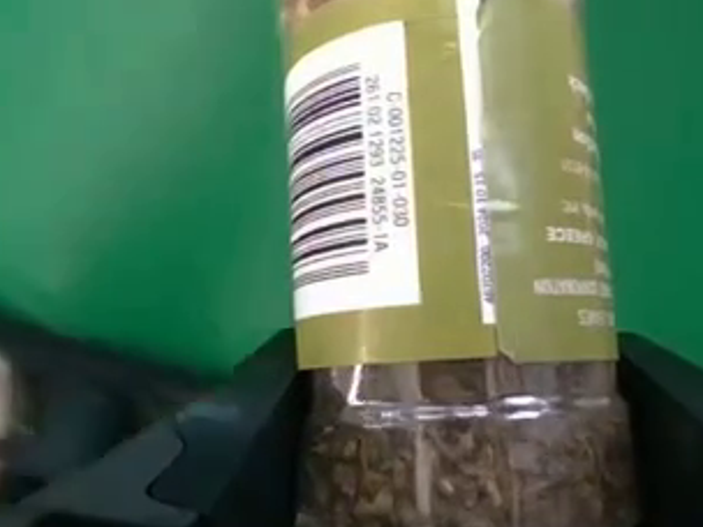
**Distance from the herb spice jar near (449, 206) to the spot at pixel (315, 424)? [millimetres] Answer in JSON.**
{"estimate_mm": 29}

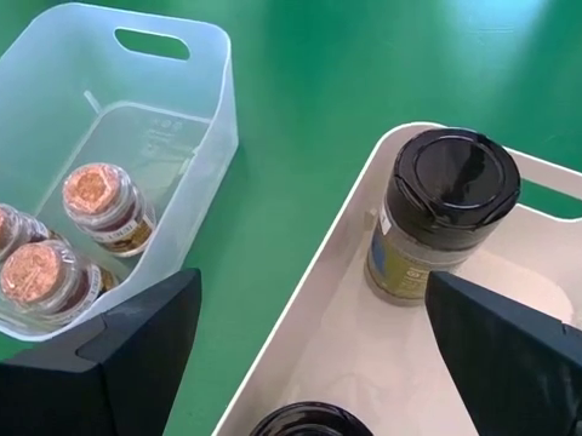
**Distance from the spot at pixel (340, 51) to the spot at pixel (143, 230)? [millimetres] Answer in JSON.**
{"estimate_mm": 217}

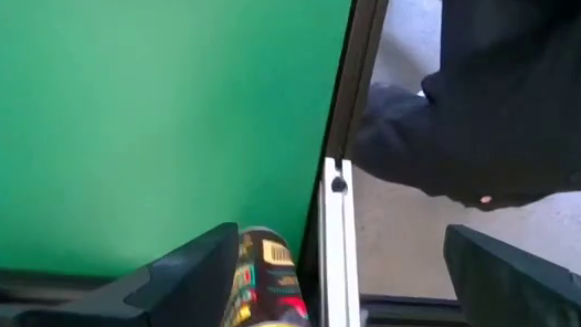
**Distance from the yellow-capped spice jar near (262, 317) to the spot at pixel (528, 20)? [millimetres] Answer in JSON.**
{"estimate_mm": 549}

